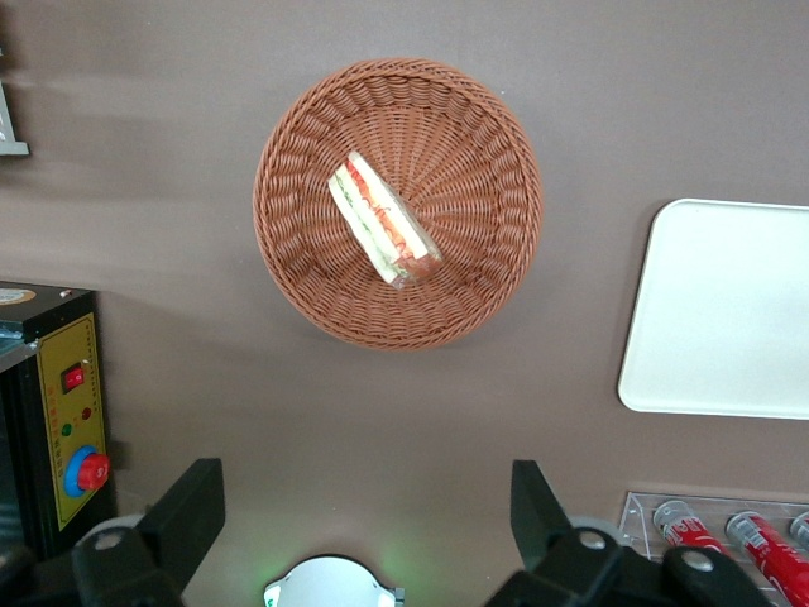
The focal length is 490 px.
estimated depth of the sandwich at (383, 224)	18 in
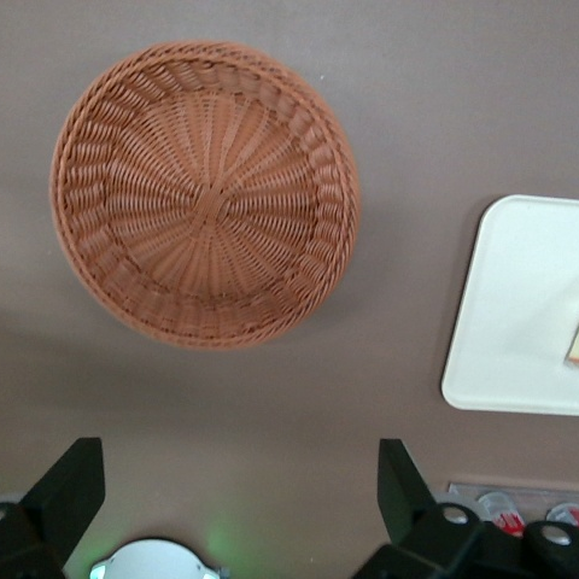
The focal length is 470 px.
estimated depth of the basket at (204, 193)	19 in
